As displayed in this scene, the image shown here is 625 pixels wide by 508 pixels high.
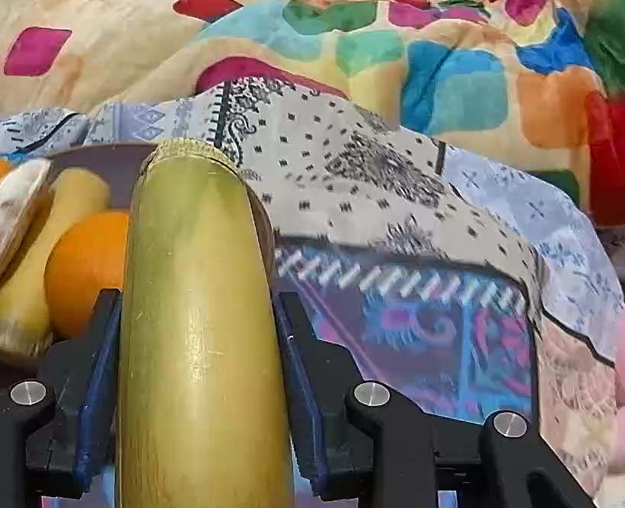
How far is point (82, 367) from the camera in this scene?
0.272ft

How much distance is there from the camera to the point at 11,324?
0.156 m

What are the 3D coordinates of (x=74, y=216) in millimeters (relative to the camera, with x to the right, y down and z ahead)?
(-110, -16, 198)

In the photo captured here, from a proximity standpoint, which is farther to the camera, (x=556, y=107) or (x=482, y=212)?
(x=556, y=107)

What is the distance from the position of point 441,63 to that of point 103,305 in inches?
18.51

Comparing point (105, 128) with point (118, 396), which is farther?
point (105, 128)

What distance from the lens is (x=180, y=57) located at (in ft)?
1.358

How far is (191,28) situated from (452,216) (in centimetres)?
40.2

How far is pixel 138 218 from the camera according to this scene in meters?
0.118

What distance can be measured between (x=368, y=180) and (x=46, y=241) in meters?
0.202

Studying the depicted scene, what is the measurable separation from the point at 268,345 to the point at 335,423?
0.089 ft

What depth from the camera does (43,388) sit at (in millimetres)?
72

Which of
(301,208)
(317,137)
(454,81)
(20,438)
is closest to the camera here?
(20,438)

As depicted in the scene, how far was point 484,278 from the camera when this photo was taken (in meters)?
0.226

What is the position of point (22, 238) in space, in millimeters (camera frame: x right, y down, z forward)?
(-126, -4, 178)

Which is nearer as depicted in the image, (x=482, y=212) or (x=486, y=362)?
(x=486, y=362)

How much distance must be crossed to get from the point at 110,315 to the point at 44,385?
31 mm

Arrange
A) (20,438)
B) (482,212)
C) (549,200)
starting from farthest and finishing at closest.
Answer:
(549,200)
(482,212)
(20,438)

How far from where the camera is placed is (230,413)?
8.6 cm

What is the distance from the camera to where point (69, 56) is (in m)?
0.460

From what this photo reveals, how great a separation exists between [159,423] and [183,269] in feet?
0.117

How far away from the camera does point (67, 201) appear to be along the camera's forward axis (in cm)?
20.2

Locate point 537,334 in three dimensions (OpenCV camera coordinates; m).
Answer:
(0.114, 0.042, 0.216)
